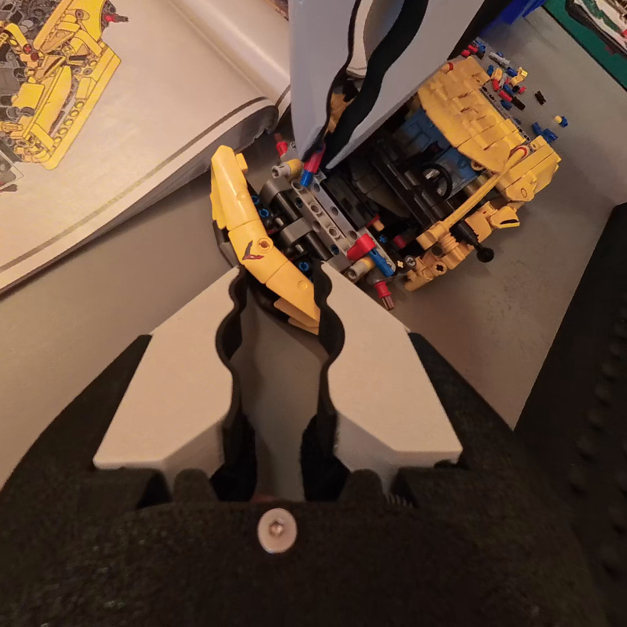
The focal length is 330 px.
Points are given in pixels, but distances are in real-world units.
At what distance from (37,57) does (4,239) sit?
90mm

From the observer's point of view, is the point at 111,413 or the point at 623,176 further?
the point at 623,176

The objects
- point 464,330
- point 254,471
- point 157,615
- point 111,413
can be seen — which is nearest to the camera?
point 157,615

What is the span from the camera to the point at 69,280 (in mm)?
131

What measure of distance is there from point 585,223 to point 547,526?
0.382 m

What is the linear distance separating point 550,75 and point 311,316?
0.540 metres

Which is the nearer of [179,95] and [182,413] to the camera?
[182,413]

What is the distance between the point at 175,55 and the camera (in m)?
0.159

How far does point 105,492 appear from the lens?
56 millimetres

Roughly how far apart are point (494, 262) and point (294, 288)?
18.5 cm

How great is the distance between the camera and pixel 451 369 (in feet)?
0.285

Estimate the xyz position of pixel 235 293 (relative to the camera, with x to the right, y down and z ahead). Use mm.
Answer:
(-28, -7, 115)

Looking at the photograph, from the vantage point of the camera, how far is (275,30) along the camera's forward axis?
0.194 metres

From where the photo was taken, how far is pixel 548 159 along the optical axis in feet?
0.810

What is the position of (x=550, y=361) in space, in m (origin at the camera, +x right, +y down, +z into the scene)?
(0.157, 0.031, 0.241)

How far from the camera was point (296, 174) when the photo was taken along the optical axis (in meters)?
0.171

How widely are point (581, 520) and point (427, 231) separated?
15.8cm

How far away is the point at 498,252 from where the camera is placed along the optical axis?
0.267 metres

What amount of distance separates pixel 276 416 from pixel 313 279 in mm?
64

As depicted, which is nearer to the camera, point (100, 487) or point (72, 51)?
point (100, 487)

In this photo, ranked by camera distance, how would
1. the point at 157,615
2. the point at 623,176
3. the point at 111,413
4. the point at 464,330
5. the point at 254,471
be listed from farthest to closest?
the point at 623,176 > the point at 464,330 > the point at 254,471 > the point at 111,413 > the point at 157,615

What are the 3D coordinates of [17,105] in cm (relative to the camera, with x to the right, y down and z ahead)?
(-13.2, -9.2, 13.3)

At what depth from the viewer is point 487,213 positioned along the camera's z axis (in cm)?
20.4
